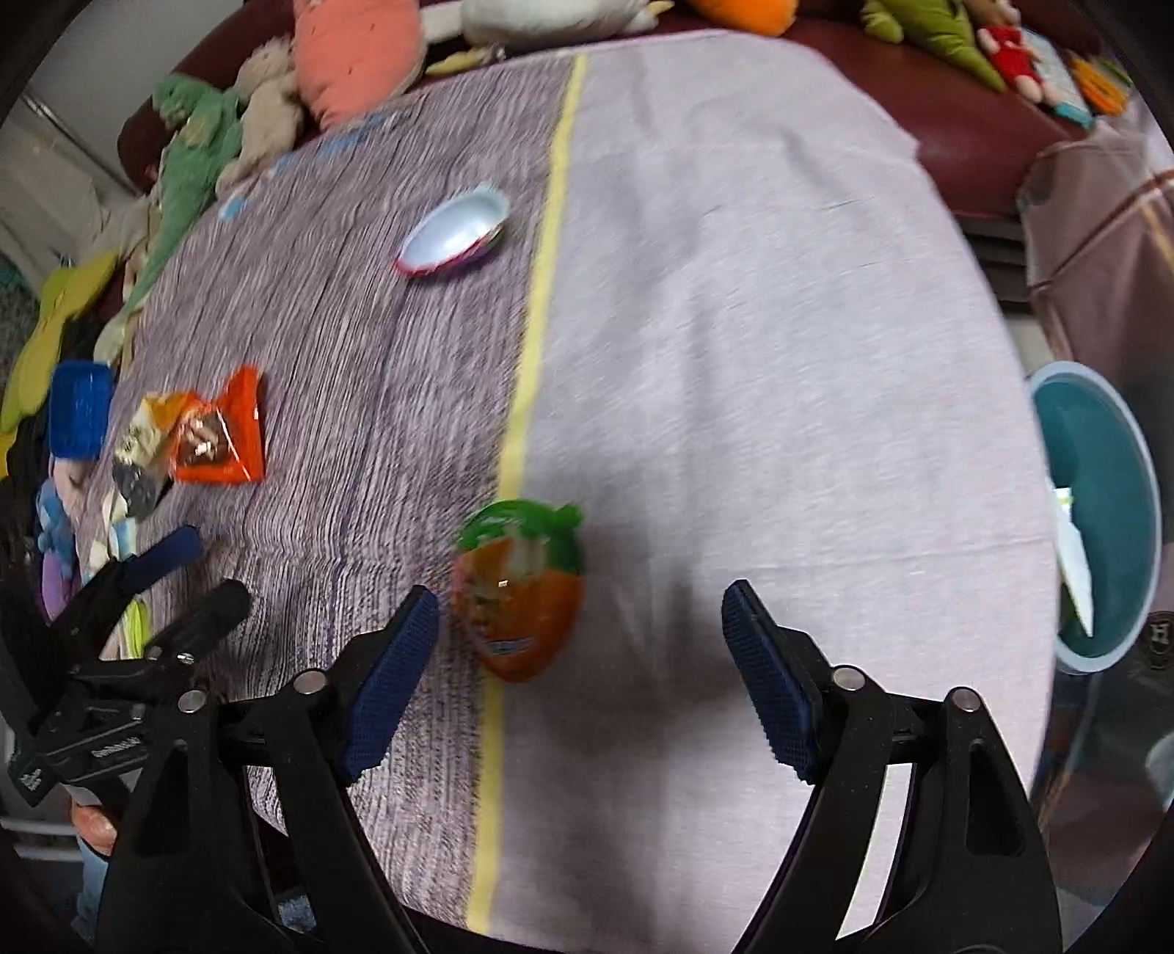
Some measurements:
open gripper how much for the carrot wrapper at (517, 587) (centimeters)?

It's about 4.8 cm across.

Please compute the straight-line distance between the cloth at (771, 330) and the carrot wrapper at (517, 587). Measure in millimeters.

They're about 151 mm apart.

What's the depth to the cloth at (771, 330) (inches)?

The depth is 7.1 in.

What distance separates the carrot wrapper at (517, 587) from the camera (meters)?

About 0.153 m from the camera.

